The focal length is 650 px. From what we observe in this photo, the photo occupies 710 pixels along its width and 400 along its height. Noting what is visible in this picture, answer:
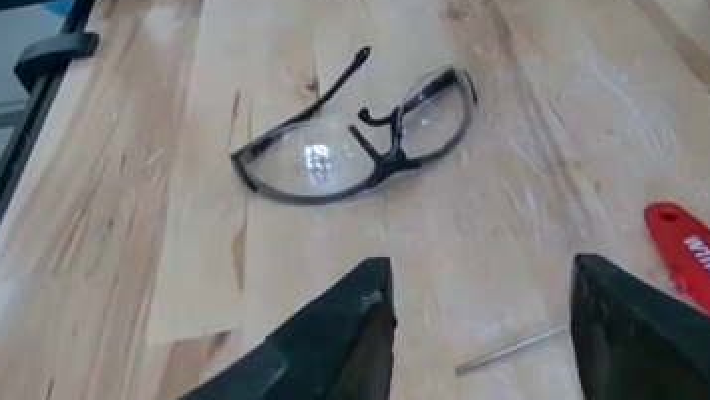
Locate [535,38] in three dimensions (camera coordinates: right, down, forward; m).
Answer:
(0.118, -0.105, 0.407)

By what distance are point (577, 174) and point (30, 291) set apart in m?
0.278

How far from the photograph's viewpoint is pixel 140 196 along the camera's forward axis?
0.370 meters

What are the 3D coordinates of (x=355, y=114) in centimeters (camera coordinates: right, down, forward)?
(0.1, -5.1, 38.5)

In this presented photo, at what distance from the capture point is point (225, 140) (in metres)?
0.391

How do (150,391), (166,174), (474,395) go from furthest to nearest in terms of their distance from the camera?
1. (166,174)
2. (150,391)
3. (474,395)

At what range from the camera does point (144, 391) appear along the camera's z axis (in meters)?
0.279

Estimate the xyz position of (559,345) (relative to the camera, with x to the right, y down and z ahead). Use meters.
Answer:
(0.082, 0.058, 0.253)

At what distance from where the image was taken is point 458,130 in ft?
1.170

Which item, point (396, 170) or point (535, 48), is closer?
point (396, 170)

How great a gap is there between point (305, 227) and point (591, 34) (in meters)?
0.224

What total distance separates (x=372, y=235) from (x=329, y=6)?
9.26 inches

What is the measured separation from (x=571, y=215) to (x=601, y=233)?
0.017m

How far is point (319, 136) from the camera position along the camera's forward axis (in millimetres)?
375

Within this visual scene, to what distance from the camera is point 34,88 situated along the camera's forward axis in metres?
0.477

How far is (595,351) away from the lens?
0.306 feet

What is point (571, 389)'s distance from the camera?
9.40 inches

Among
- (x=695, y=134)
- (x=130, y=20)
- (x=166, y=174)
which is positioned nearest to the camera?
(x=695, y=134)

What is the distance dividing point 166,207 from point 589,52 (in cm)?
26.5

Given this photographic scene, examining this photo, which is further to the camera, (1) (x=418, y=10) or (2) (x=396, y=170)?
(1) (x=418, y=10)

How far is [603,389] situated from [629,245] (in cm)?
20.7

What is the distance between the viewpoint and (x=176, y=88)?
44.3 cm

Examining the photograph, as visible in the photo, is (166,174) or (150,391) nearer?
(150,391)
